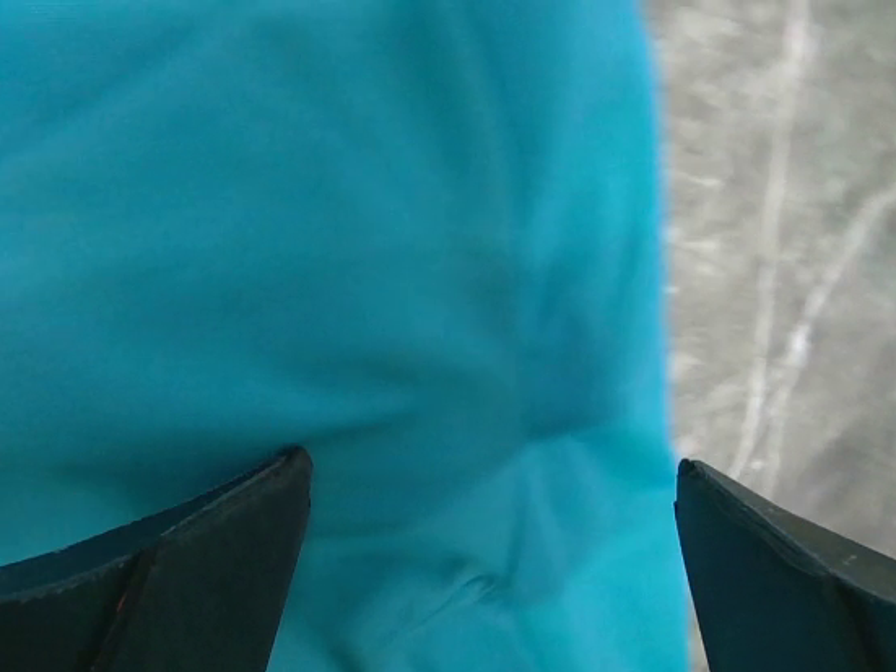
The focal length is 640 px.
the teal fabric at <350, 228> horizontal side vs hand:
left
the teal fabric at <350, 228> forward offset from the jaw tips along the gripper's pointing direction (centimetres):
4.3
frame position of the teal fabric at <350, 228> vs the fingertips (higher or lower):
higher
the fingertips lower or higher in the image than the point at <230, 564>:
higher
